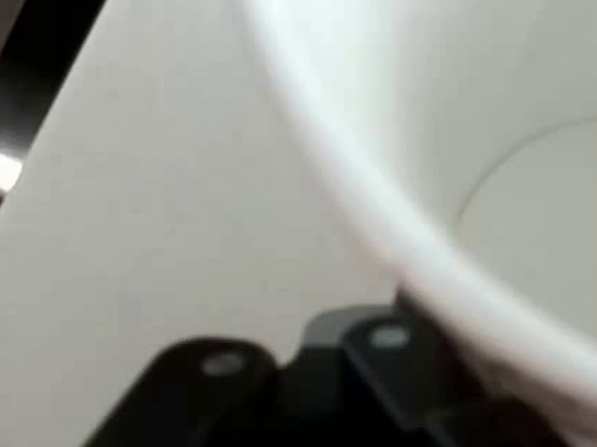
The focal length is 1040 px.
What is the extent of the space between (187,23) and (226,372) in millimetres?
122

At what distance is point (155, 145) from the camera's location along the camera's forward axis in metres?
0.226

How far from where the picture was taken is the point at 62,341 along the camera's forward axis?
228 millimetres

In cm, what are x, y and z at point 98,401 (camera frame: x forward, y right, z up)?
(22.7, -4.1, -3.7)

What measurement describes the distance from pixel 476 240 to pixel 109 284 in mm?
78

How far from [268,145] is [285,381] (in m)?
0.108

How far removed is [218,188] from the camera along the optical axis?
22.5cm

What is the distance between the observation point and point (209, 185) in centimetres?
22.5

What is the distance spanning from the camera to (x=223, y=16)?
225 millimetres

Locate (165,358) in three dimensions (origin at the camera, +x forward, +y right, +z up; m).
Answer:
(0.121, -0.015, -0.015)

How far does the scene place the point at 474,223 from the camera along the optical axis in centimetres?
21.2

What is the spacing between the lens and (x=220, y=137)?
0.738 feet

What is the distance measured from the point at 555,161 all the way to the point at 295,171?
0.181 feet

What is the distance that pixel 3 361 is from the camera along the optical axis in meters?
0.229

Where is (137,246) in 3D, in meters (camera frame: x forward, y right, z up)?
(0.226, -0.033, -0.005)

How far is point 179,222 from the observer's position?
0.226 metres
